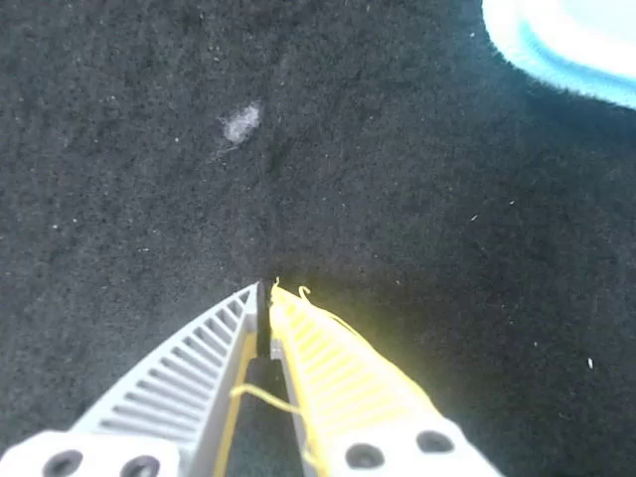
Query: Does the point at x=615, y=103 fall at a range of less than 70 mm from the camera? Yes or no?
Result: no
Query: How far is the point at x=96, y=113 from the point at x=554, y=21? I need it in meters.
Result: approx. 0.146 m
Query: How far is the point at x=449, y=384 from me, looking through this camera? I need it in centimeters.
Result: approx. 13.9 cm
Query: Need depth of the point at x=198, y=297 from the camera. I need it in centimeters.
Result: approx. 13.8 cm
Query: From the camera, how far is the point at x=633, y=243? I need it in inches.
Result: approx. 5.7 in
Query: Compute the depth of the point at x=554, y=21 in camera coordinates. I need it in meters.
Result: approx. 0.141 m
